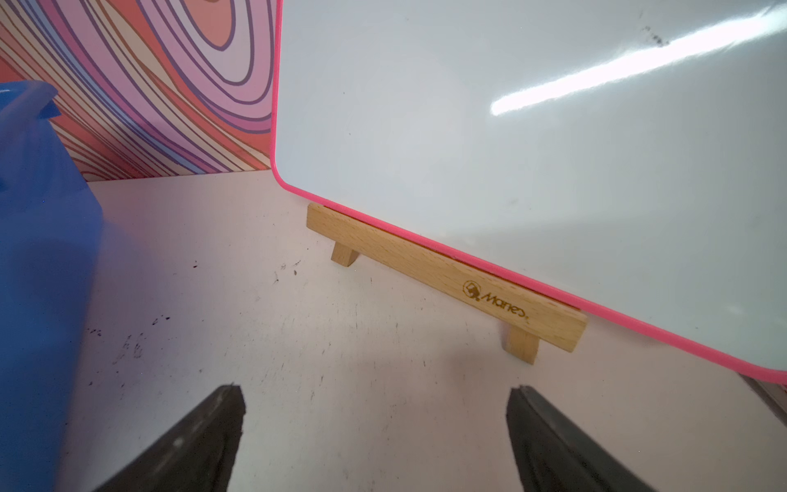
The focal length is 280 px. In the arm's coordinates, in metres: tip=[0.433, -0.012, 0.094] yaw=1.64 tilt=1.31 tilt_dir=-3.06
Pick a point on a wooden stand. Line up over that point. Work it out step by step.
Wooden stand: pixel (539, 318)
Going straight down, the gripper lands at: (386, 467)
Error right in the image ≈ 0.085 m
Error up in the image ≈ 0.052 m
Image right, in the arm's axes = (cos(yaw), sin(yaw)) = (cos(1.64), sin(1.64)) = (-0.069, 0.998)
Image up, in the arm's axes = (-sin(yaw), cos(yaw)) = (-0.998, -0.069)
Move = error right × image right + error up × image up = 0.085 × (-0.069, 0.998) + 0.052 × (-0.998, -0.069) = (-0.058, 0.081) m
Target = tip + move = (0.433, -0.012) + (-0.058, 0.081) = (0.375, 0.069) m
Length of the move = √((-0.058)² + 0.081²) = 0.100 m
Lined up to begin with (within 0.02 m)? 0.100 ≥ 0.02, so no
